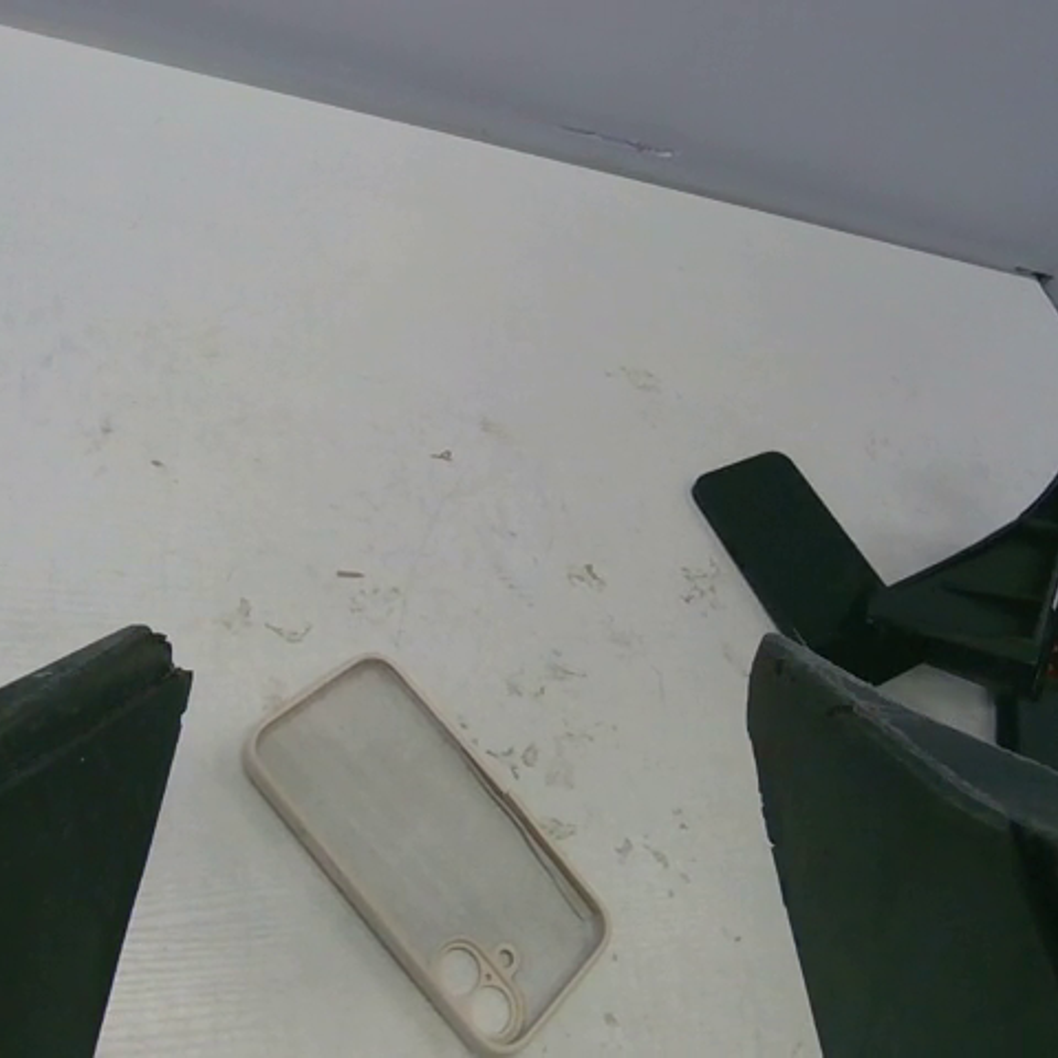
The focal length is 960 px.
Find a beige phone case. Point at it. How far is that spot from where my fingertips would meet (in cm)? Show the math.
Where the fingertips would meet: pixel (455, 649), depth ≈ 14.9 cm
Beige phone case: pixel (426, 843), depth ≈ 37.0 cm
Ahead = object depth − fingertip depth = 37.0 − 14.9 = 22.1 cm
Right of the fingertips ≈ -1.9 cm
Down from the fingertips ≈ 10.0 cm
Total distance = √(ahead² + right² + down²) = √(22.1² + (-1.9)² + 10.0²) = 24.3 cm
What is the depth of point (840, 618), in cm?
52.1
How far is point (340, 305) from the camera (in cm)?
51.6
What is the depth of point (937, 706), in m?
0.523
